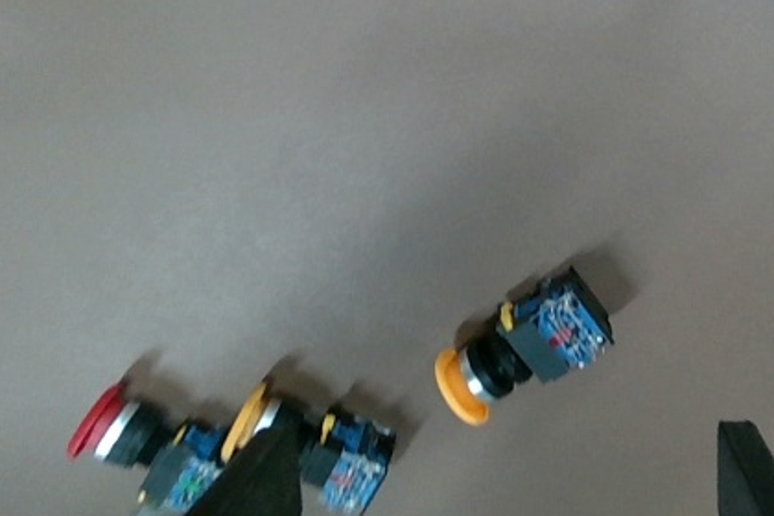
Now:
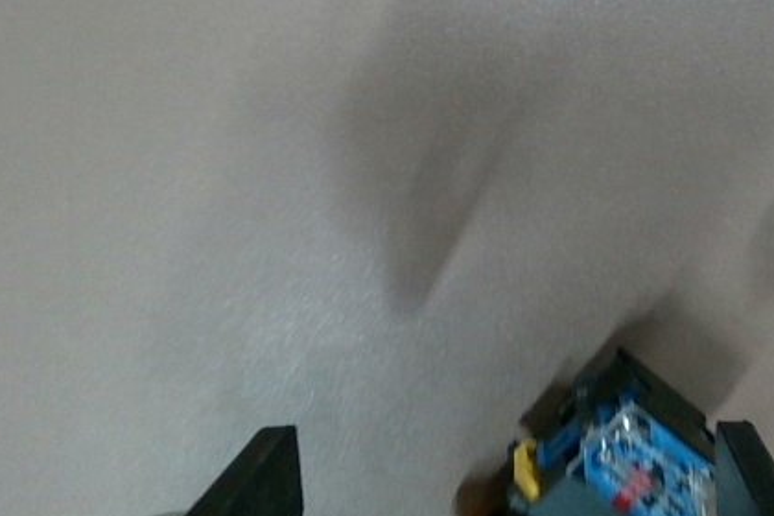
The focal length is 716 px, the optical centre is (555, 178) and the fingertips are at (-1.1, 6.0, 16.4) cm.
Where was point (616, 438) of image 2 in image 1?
[559, 308]
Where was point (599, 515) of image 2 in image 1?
[541, 346]
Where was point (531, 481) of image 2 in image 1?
[509, 322]
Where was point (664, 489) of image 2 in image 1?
[577, 340]
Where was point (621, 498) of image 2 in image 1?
[554, 340]
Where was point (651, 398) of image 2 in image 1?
[582, 294]
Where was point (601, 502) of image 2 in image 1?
[544, 339]
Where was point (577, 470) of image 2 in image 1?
[535, 320]
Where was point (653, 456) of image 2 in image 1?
[576, 321]
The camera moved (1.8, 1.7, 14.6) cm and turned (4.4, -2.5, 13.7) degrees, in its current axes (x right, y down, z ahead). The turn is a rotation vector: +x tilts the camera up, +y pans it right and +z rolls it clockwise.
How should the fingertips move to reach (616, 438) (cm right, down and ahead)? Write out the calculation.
In image 1: (559, 308)
Lens distortion: small
Corrected for the turn = (559, 308) rotated by (-4.4, 2.5, -13.7) degrees = (628, 357)
Disparity in y = 357 - 438 = -81 px
Pixels from centre = 357 - 178 = 179 px
Depth = (focal length * move down - pixels from centre * move ahead) / disparity = (716 * 1.7 - 179 * 14.6) / (-81) = (1217.2 - 2613.4) / (-81) = -1396.2 / (-81) = 17.2 cm
Right of the camera = (x - centre x) * depth / focal length = (616 - 555) * 17.2 / 716 = 1.5 cm
Down from the camera = (y - centre y) * depth / focal length = (438 - 178) * 17.2 / 716 = 6.2 cm
Offset = (right, down, depth) - fingertips = (1.5, 6.2, 17.2) - (-1.1, 6.0, 16.4) = (2.6, 0.2, 0.8) cm
Between the fingers? maybe
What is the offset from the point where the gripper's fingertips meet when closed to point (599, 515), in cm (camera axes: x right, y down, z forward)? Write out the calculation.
In image 1: (541, 346)
Lens distortion: small
Corrected for the turn = (541, 346) rotated by (-4.4, 2.5, -13.7) degrees = (620, 400)
Disparity in y = 400 - 515 = -115 px
Pixels from centre = 400 - 178 = 222 px
Depth = (focal length * move down - pixels from centre * move ahead) / disparity = (716 * 1.7 - 222 * 14.6) / (-115) = (1217.2 - 3241.2) / (-115) = -2024 / (-115) = 17.6 cm
Right of the camera = (x - centre x) * depth / focal length = (599 - 555) * 17.6 / 716 = 1.1 cm
Down from the camera = (y - centre y) * depth / focal length = (515 - 178) * 17.6 / 716 = 8.3 cm
Offset = (right, down, depth) - fingertips = (1.1, 8.3, 17.6) - (-1.1, 6.0, 16.4) = (2.2, 2.3, 1.2) cm
Between the fingers? no
